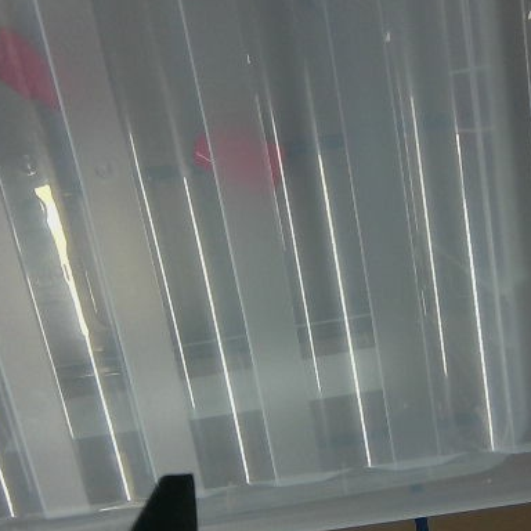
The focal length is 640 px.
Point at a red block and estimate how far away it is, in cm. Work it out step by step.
Location: (13, 60)
Edges: (13, 89), (39, 54)
Size in the image = √((39 − 13)² + (89 − 54)²) = 44 px
Physical size ≈ 2.0 cm
Depth = focal length × physical size ÷ size in the image = 640 × 2.0 ÷ 44 = 29.1 cm
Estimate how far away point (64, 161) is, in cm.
29.5
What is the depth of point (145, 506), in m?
0.129
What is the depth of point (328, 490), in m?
0.333
